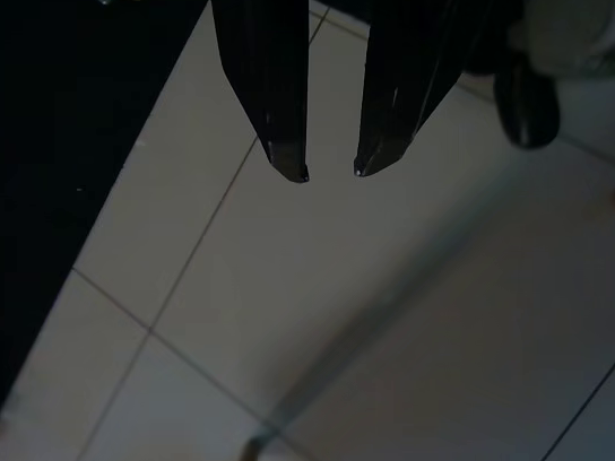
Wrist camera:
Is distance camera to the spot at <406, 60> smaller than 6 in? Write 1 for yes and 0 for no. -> 1
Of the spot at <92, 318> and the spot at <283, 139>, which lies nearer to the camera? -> the spot at <283, 139>
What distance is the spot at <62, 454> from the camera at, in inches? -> 33.1 in
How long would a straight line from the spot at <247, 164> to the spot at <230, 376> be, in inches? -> 14.0 in
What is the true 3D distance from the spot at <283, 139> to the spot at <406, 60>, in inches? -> 1.0 in
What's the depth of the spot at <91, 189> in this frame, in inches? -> 32.5 in
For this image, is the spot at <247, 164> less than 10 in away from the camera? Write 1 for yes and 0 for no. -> 0
